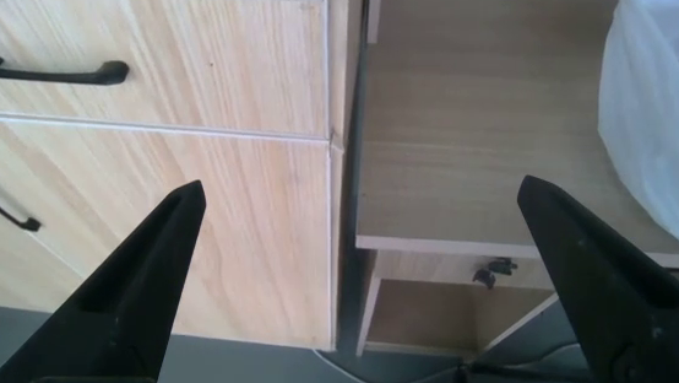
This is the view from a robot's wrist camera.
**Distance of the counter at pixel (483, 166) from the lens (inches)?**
Approximately 19.7 in.

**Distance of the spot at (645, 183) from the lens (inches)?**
Approximately 17.0 in.

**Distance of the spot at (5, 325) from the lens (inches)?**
Approximately 43.7 in.

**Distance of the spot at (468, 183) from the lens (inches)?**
Approximately 19.0 in.

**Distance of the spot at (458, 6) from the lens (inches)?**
Approximately 27.6 in.

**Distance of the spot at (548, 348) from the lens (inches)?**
Approximately 42.7 in.

